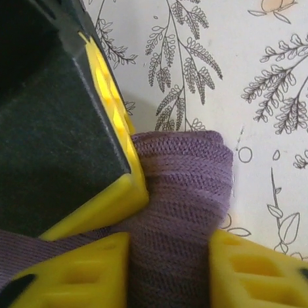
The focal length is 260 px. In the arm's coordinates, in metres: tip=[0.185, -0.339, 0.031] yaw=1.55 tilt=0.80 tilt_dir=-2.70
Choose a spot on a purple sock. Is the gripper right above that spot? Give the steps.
Purple sock: pixel (179, 190)
Where the gripper would land: (166, 244)
Error right in the picture ≈ 0.010 m
Error up in the picture ≈ 0.019 m
Picture right, in the arm's axes = (cos(yaw), sin(yaw)) = (cos(1.55), sin(1.55)) = (0.021, 1.000)
Picture up, in the arm's axes = (-sin(yaw), cos(yaw)) = (-1.000, 0.021)
Move = error right · picture right + error up · picture up = 0.010 · (0.021, 1.000) + 0.019 · (-1.000, 0.021) = (-0.019, 0.010) m
Goal = tip + move = (0.185, -0.339) + (-0.019, 0.010) = (0.166, -0.329) m
Distance to move = √((-0.019)² + 0.010²) = 0.021 m
Lined up (within 0.02 m)? 0.021 ≥ 0.02, so no
